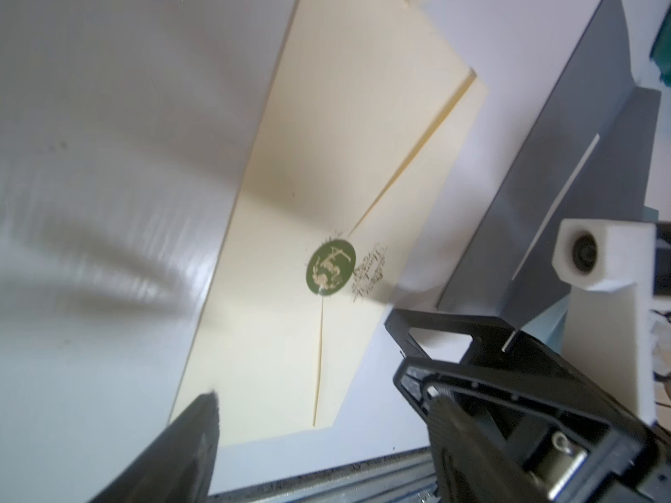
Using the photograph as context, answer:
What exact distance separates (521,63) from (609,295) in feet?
0.412

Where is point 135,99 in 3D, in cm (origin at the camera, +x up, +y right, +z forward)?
(4.2, -5.9, 8.0)

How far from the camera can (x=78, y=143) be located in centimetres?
7.7

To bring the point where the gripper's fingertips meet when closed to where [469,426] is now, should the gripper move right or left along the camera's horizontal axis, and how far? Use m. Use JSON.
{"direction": "right", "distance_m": 0.041}

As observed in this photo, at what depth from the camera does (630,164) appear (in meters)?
0.244

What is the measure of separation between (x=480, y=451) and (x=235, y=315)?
10.0cm

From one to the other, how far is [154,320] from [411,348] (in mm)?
133

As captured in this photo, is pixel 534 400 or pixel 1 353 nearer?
pixel 1 353

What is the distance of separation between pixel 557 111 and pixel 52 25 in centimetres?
26.0

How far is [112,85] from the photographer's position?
0.076m

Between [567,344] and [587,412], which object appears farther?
[567,344]

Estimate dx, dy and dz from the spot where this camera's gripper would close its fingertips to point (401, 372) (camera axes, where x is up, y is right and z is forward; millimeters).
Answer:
(-7, 37, 47)

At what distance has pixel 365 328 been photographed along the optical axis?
0.589ft

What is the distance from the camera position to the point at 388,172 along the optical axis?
140mm

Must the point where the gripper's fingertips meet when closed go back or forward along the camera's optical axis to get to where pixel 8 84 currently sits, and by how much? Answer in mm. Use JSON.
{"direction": "back", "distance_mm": 29}

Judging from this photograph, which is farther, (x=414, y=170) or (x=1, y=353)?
(x=414, y=170)

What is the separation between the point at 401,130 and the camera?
134 millimetres

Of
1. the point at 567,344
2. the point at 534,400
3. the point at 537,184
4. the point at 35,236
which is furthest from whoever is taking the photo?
the point at 537,184

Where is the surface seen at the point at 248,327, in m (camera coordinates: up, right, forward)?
(-0.034, -0.041, 0.132)

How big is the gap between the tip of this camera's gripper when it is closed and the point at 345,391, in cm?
10.8

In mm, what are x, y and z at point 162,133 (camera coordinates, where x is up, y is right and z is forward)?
(35, -55, 87)

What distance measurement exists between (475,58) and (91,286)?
0.619 ft

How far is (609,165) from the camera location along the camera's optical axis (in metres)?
0.251

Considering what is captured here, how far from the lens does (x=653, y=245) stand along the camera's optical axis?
142mm

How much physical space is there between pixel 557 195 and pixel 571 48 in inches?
4.34

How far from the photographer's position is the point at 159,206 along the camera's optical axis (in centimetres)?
9.4

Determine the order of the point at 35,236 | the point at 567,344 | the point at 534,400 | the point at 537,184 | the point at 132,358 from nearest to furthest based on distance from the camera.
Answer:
1. the point at 35,236
2. the point at 132,358
3. the point at 534,400
4. the point at 567,344
5. the point at 537,184
